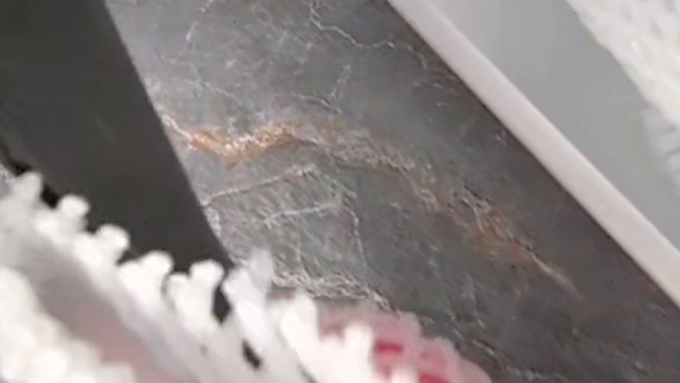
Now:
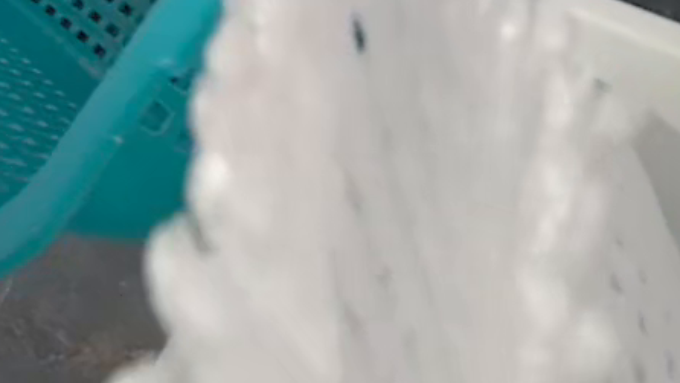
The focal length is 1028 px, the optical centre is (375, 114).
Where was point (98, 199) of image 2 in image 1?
out of view
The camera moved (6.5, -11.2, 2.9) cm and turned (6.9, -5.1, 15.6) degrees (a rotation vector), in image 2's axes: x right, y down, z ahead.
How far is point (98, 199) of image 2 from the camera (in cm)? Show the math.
Same point in image 1: out of view, so can't triangulate
Depth: about 22.5 cm
